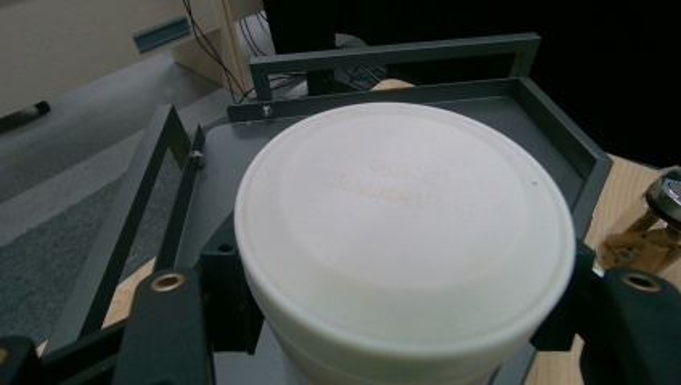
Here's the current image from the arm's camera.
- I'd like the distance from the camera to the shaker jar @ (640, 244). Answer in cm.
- 32.6 cm
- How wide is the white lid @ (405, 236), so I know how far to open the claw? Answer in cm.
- 7.1 cm
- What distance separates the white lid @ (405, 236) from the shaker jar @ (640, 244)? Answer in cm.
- 37.2 cm
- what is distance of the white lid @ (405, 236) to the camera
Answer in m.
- 0.071 m
